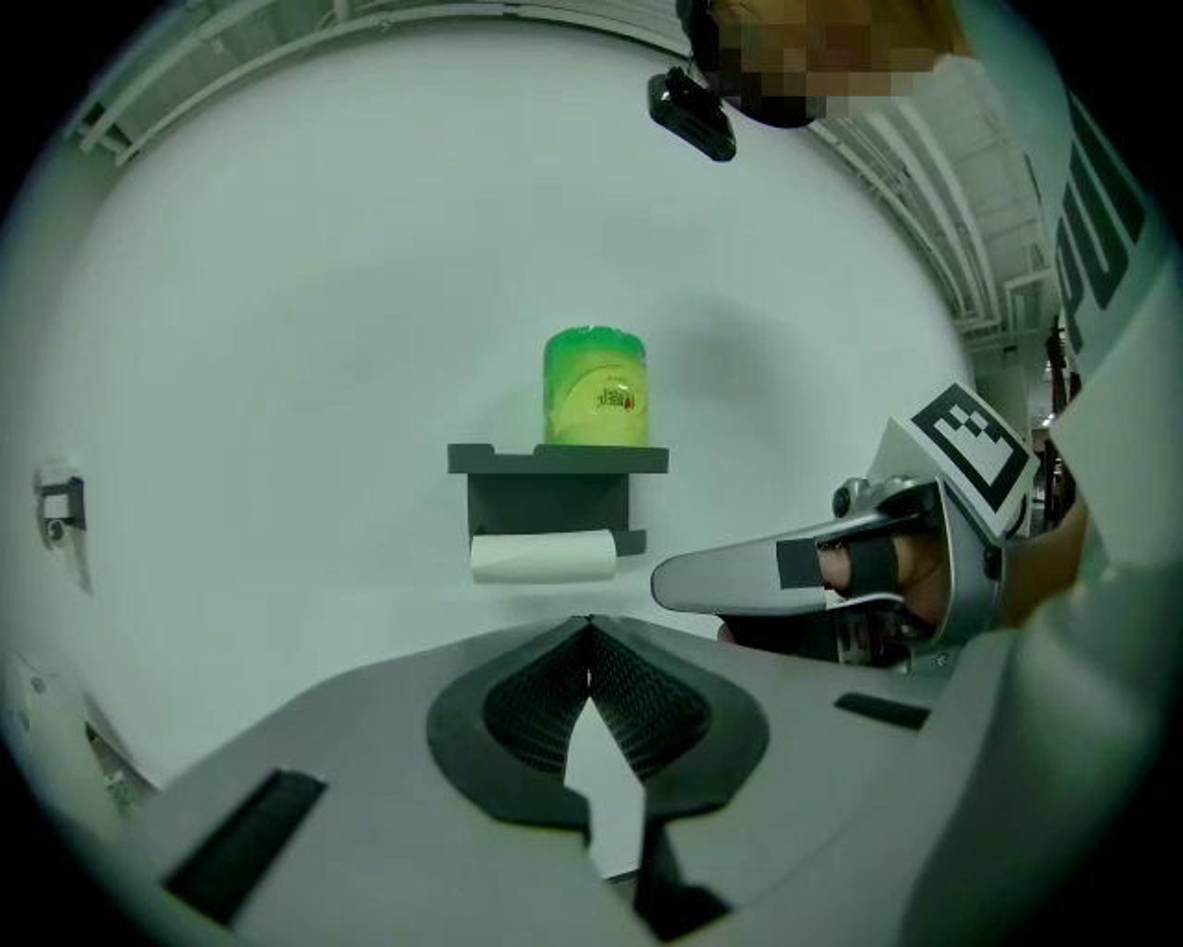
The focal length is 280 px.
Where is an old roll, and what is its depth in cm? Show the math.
Location: (542, 553)
Edges: (470, 561), (616, 556)
Span in the image = sqrt((616 - 470)^2 + (561 - 556)^2) = 146 px
True span ≈ 10.2 cm
Distance from the camera = focal length * true span / span in the image = 280 * 10.2 / 146 = 19.6 cm
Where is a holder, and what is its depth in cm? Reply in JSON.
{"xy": [553, 487], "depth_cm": 28.2}
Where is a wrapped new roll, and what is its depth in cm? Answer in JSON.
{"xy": [594, 389], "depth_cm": 19.9}
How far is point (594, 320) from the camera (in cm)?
28.7
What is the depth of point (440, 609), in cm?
25.4
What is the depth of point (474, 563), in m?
0.178
